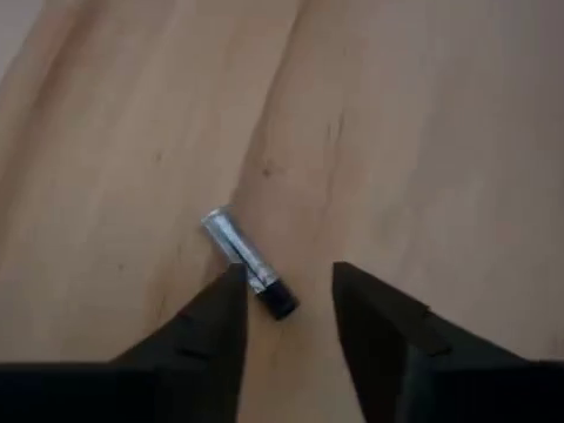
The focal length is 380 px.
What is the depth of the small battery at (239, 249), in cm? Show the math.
True size ≈ 4.4 cm
Edges: (210, 212), (289, 313)
Size in pixels = √((289 - 210)² + (313 - 212)²) = 128 px
Distance = focal length · true size / size in pixels = 380 · 4.4 / 128 = 13.1 cm
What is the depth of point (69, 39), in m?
0.142
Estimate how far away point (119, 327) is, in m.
0.125
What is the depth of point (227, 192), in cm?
13.8
